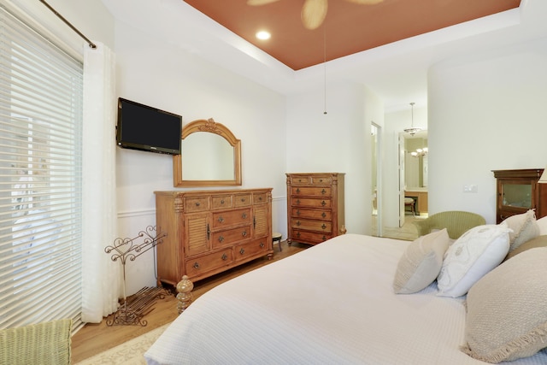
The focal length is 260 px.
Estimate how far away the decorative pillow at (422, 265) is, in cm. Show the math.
Edges: (445, 228), (395, 293)
True size ≈ 39.2 cm
Apparent size = √((445 − 395)² + (293 − 228)²) = 82 px
Distance = focal length × true size ÷ apparent size = 260 × 39.2 ÷ 82 = 124.3 cm
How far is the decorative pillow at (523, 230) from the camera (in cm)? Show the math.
Edges: (501, 224), (534, 212)
True size ≈ 17.5 cm
Apparent size = √((534 − 501)² + (224 − 212)²) = 35 px
Distance = focal length × true size ÷ apparent size = 260 × 17.5 ÷ 35 = 130.0 cm
